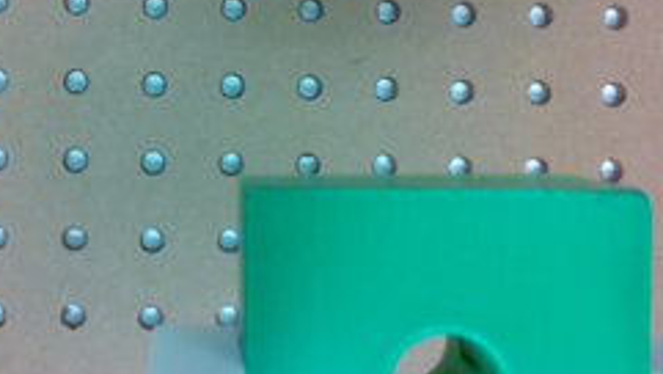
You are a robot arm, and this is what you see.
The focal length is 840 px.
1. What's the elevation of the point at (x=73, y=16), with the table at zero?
Its height is 0 cm.
